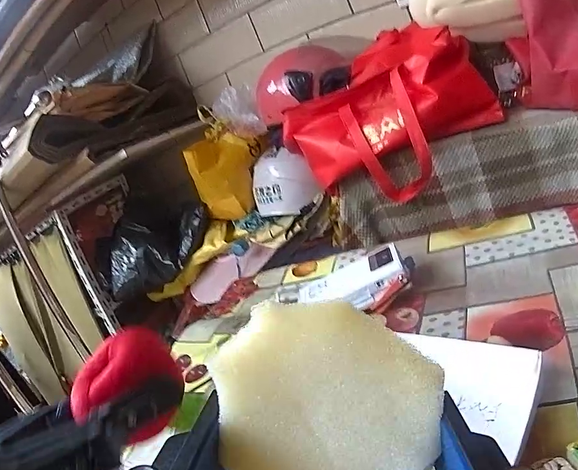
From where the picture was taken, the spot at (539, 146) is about 22.4 inches away.
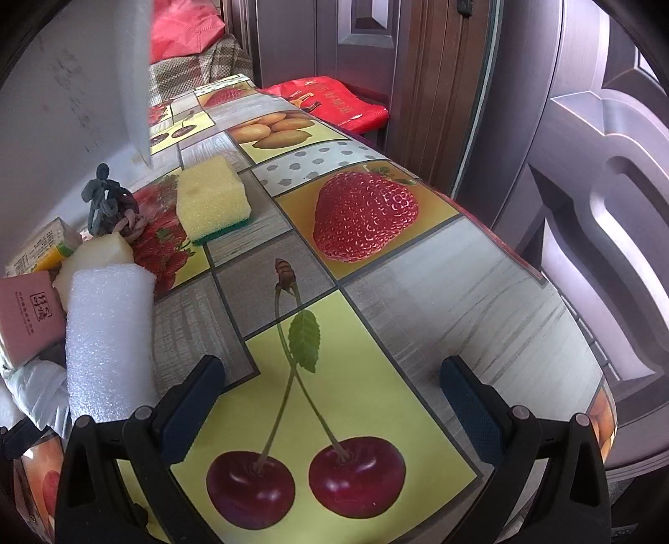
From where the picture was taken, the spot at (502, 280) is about 5.0 inches away.
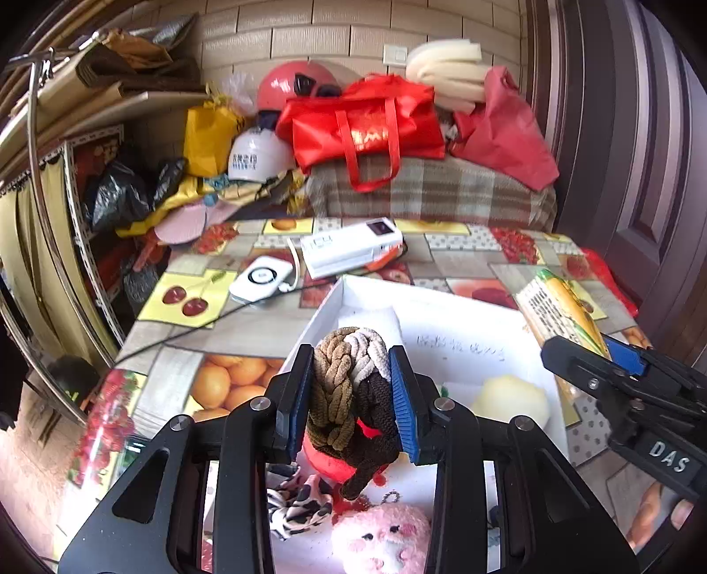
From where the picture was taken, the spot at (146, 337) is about 10.3 inches away.
